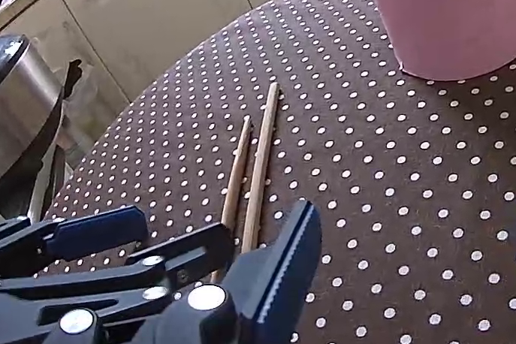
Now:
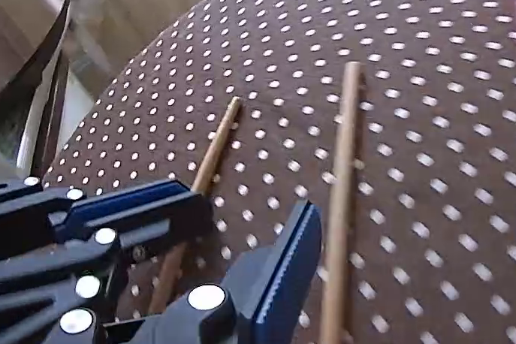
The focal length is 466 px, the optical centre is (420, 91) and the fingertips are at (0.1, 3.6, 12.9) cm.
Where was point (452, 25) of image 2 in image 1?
[354, 56]
